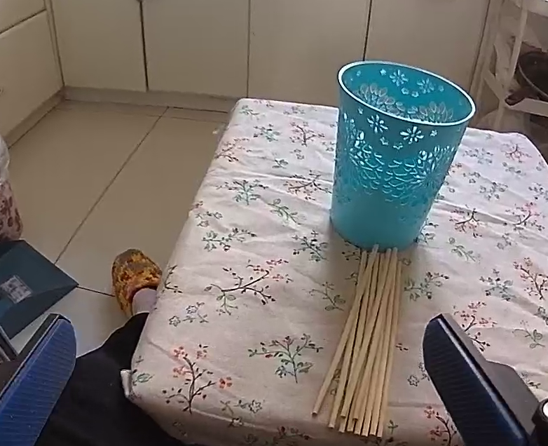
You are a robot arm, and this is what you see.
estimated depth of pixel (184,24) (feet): 4
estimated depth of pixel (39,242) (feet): 3
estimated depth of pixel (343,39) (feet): 4
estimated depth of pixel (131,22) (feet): 4
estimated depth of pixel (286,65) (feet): 4
